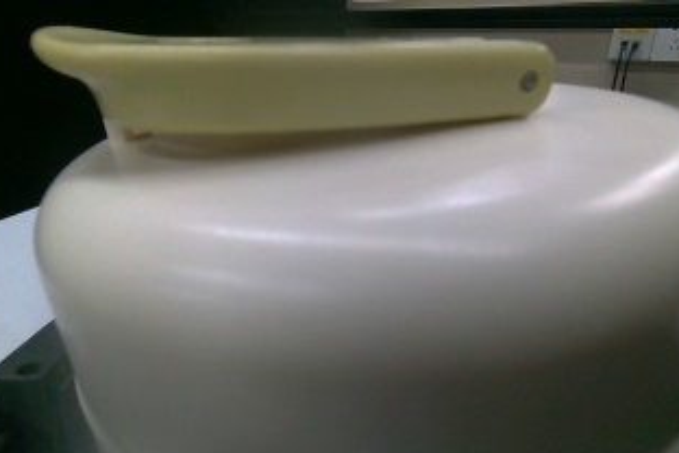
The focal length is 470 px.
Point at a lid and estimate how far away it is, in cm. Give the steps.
Pixel: (186, 86)
Edges: (291, 130), (294, 40)
Size in pixels = √((294 - 291)² + (130 - 40)²) = 90 px
Physical size ≈ 1.1 cm
Depth = focal length × physical size / size in pixels = 470 × 1.1 / 90 = 5.7 cm
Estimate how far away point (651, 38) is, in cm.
107.7
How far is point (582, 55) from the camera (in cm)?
118.0
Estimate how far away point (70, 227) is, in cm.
5.9
